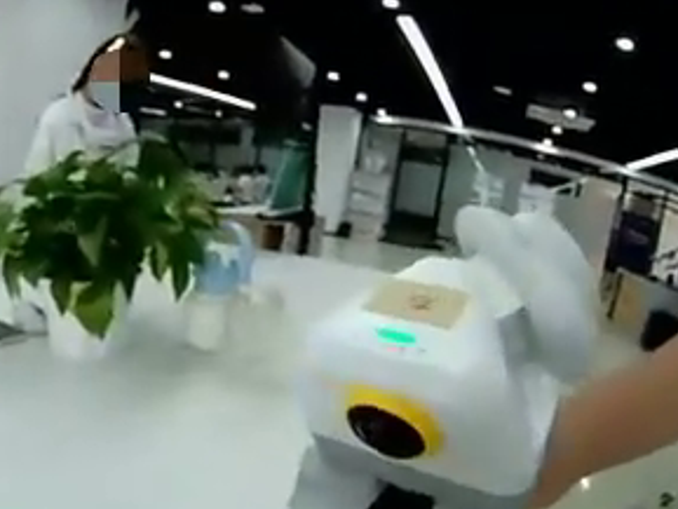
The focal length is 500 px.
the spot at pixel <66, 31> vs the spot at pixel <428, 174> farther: the spot at pixel <428, 174>
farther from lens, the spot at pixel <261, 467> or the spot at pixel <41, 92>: the spot at pixel <41, 92>
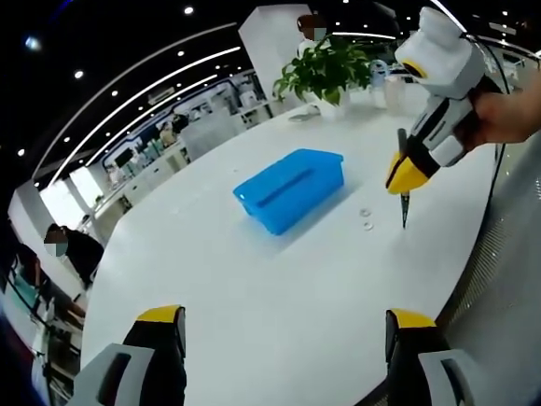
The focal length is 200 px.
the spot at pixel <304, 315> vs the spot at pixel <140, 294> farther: the spot at pixel <140, 294>
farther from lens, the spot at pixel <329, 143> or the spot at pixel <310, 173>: the spot at pixel <329, 143>
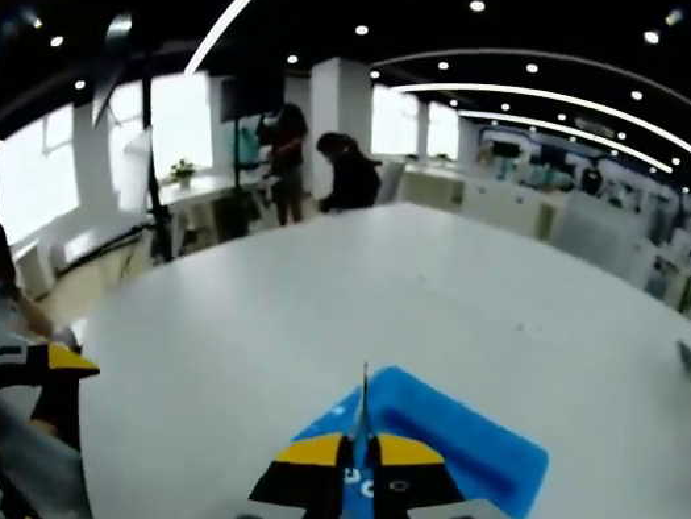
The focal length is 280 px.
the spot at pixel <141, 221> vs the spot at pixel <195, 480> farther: the spot at pixel <141, 221>
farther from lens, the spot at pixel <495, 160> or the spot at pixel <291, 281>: the spot at pixel <495, 160>
